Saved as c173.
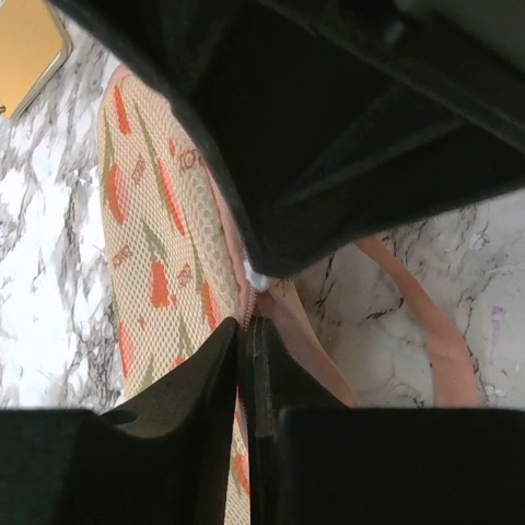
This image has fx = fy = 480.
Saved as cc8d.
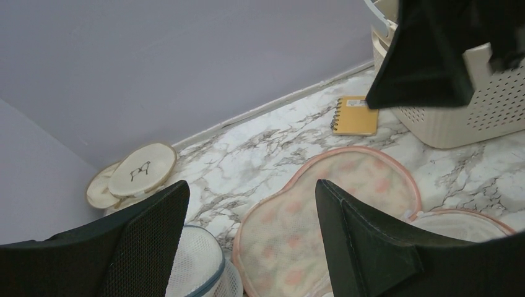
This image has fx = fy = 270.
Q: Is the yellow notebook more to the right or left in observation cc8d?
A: right
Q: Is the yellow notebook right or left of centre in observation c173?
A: left
